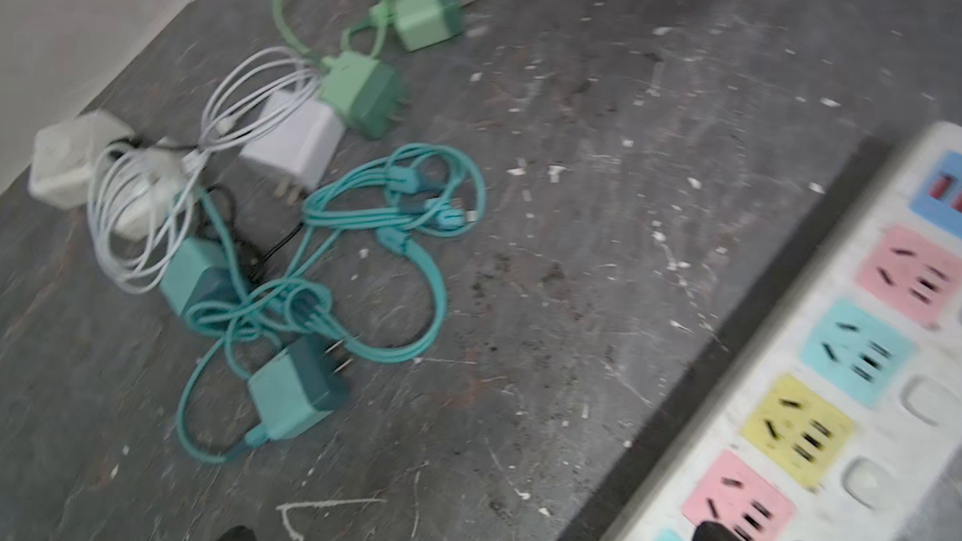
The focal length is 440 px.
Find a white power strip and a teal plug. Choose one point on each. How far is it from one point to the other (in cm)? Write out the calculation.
White power strip: at (819, 444), depth ≈ 18.9 cm
Teal plug: at (298, 390), depth ≈ 25.0 cm
Gap across the image ≈ 24.9 cm
Depth gap = 25.0 - 18.9 = 6.1 cm
Distance = √(gap across the image² + depth gap²) = √(24.9² + 6.1²) = 25.6 cm
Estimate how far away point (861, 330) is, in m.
0.196
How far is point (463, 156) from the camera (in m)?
0.290
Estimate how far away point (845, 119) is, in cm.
24.7
